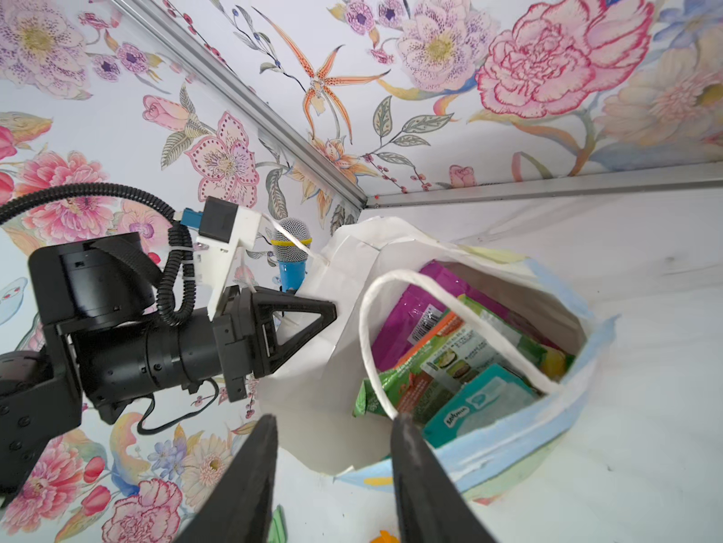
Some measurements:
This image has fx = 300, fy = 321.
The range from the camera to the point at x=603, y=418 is 0.329 m.
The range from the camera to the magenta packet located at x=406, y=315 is 0.346 m.
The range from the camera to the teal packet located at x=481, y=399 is 0.240 m.
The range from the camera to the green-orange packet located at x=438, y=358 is 0.252 m.
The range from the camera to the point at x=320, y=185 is 0.705 m.
